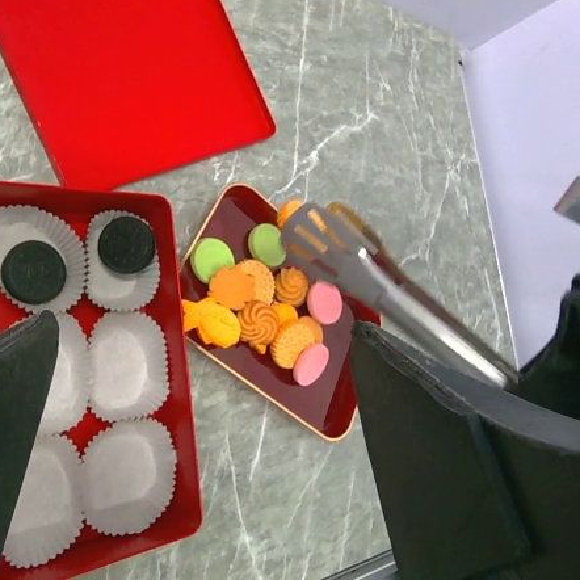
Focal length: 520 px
Someone behind the camera has a finger on the orange cookie located at (231,285). Should I tell them to slide it right or left to reach the pink cookie located at (324,303)?
right
Suppose the pink cookie located at (324,303) and the orange cookie located at (231,285) swapped positions. From the camera's view, which side of the pink cookie located at (324,303) would the orange cookie located at (231,285) sit on, right or left?
right
